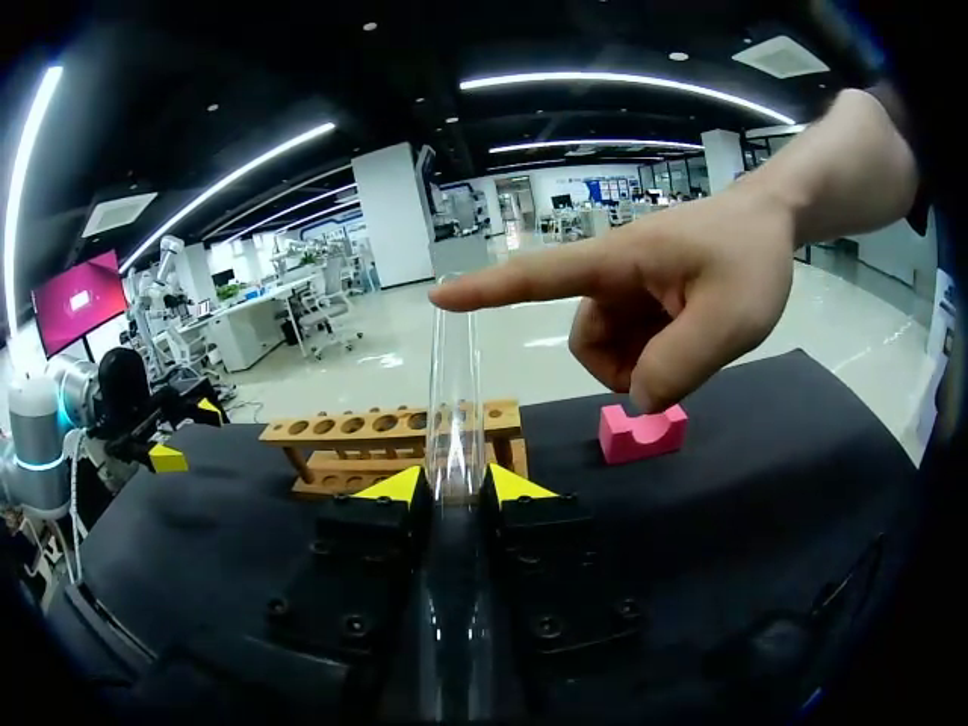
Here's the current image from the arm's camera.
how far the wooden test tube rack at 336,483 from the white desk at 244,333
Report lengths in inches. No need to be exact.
151 inches
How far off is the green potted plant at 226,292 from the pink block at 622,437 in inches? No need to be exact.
186 inches
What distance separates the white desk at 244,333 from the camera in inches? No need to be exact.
125 inches
